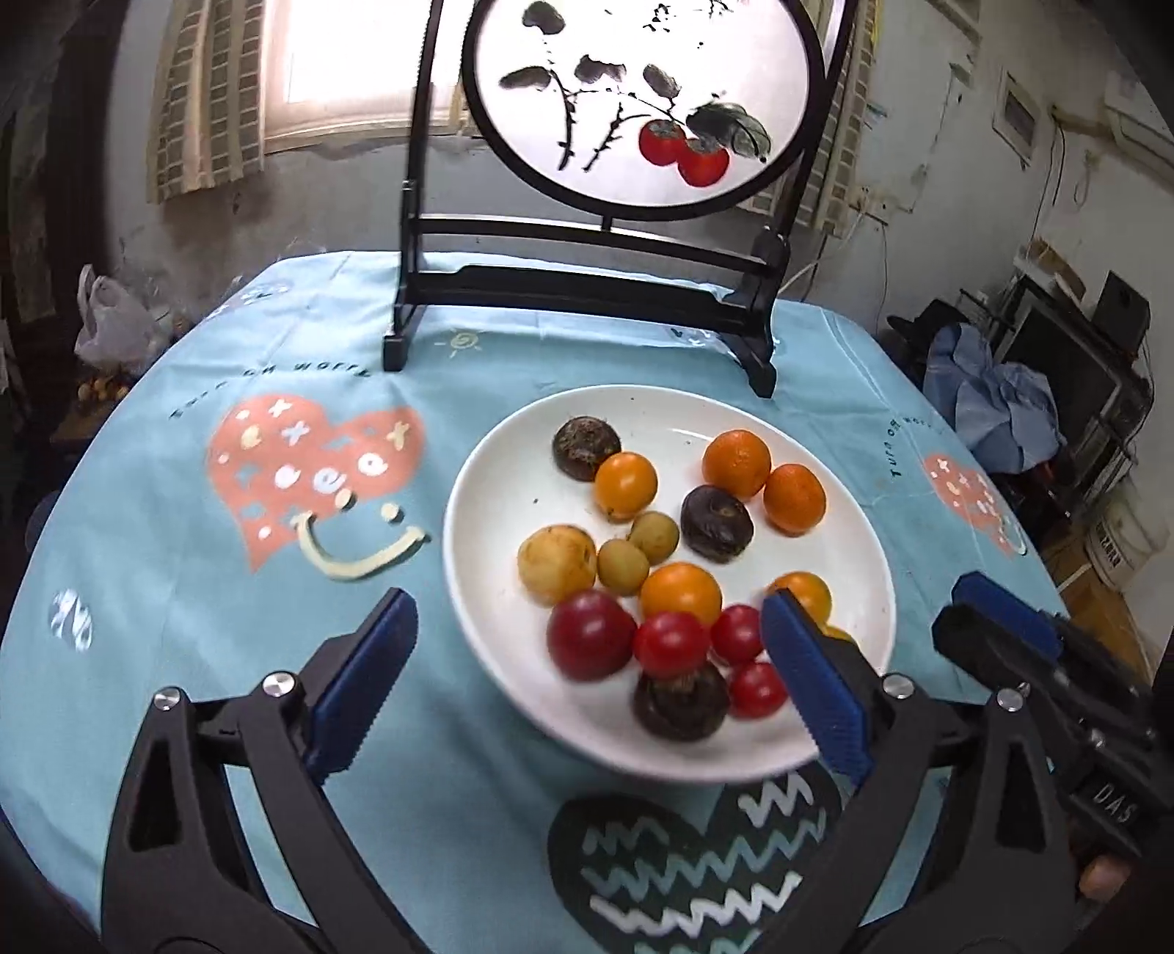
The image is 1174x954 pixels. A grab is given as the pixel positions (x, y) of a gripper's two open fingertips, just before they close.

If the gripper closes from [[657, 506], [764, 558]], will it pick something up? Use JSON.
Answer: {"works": true}

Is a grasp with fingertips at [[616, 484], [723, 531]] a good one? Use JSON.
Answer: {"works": false, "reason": "finger_hits_object"}

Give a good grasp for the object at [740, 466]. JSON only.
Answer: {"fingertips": [[699, 452], [764, 524]]}

